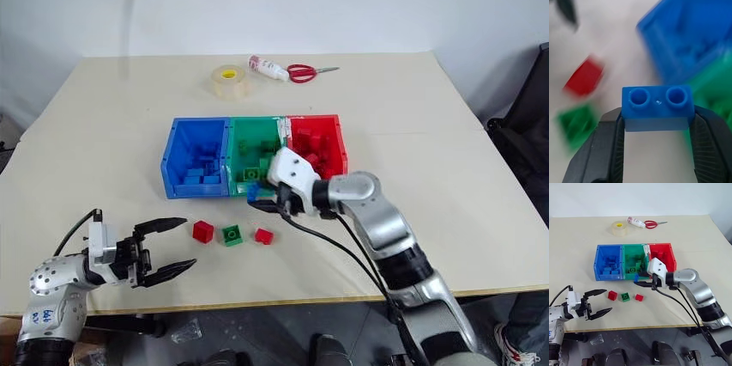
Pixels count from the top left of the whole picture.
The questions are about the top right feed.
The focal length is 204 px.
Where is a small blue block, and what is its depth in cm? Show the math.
Location: (657, 108)
Opposite edges: (621, 109), (693, 107)
Apparent size = sqrt((693 - 621)**2 + (109 - 107)**2) = 72 px
Physical size ~ 3.2 cm
Distance = focal length * physical size / apparent size = 204 * 3.2 / 72 = 9.1 cm
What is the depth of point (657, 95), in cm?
9.2
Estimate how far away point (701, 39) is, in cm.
28.7
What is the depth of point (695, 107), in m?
0.094
